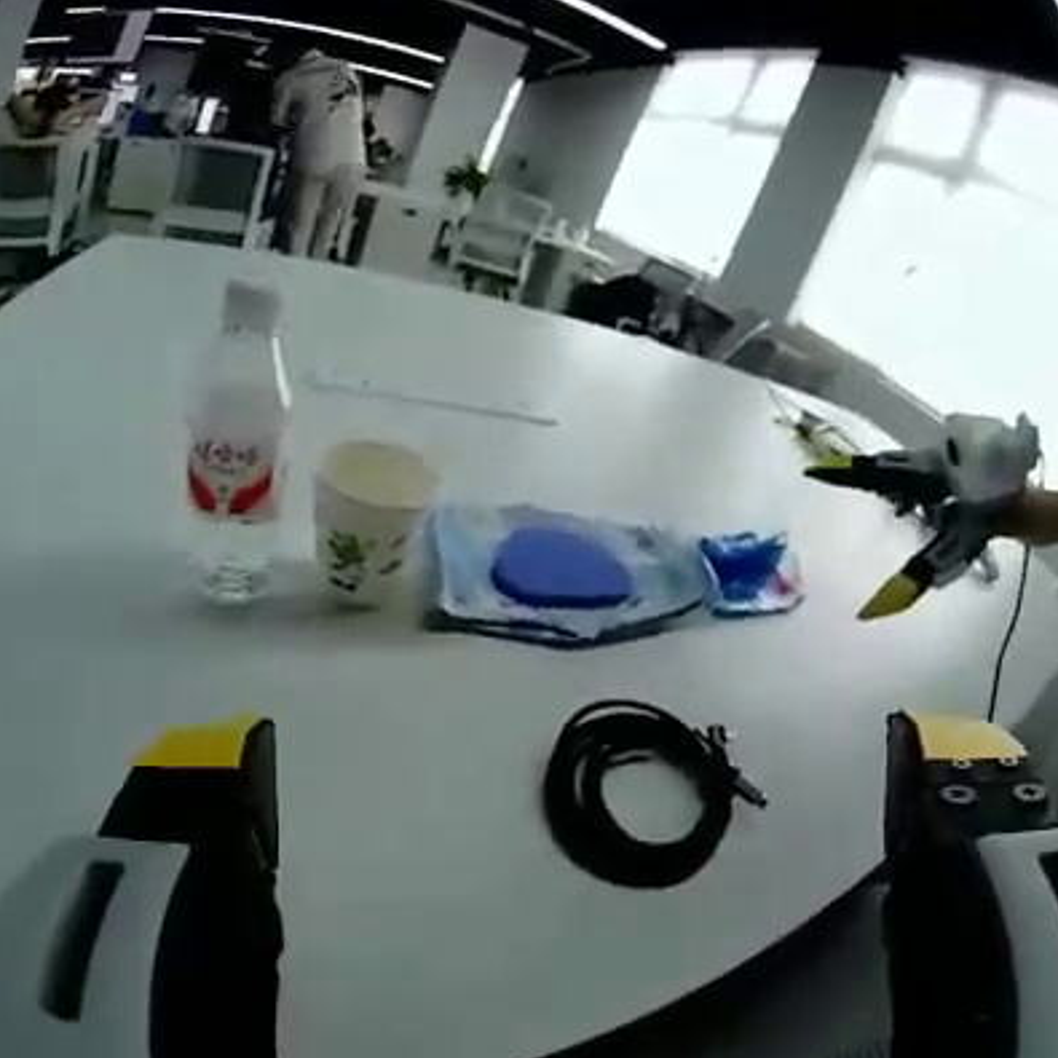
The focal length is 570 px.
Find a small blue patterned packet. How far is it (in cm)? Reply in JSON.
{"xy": [751, 574], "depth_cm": 49.8}
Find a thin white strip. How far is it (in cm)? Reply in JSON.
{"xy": [443, 395], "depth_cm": 63.0}
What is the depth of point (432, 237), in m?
2.960
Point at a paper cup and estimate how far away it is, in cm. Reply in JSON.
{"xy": [370, 520], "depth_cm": 28.3}
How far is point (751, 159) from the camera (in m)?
2.993
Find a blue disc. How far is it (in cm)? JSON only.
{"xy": [563, 569], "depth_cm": 40.6}
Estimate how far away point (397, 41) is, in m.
4.232
